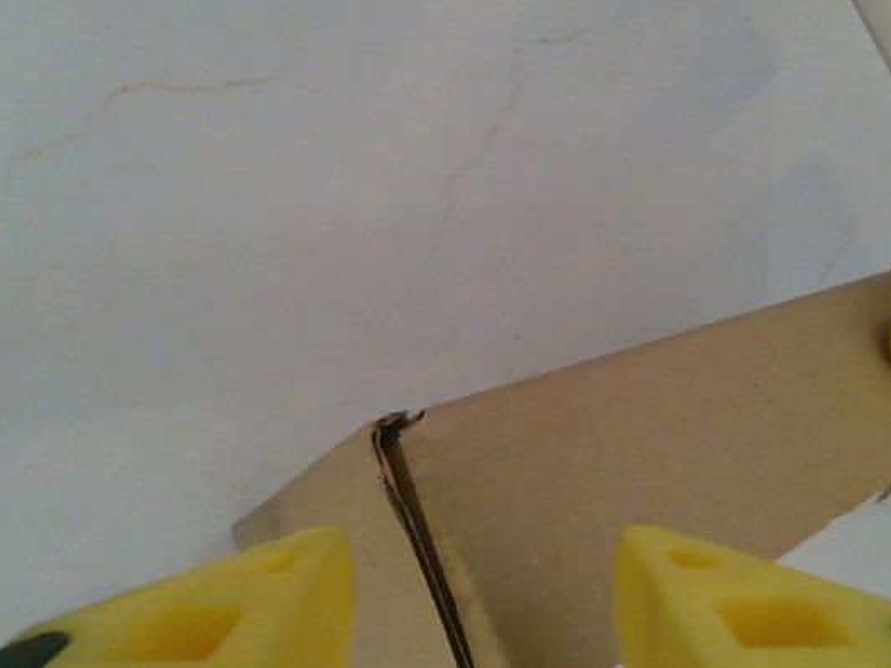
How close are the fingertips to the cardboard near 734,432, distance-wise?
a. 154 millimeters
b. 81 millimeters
b
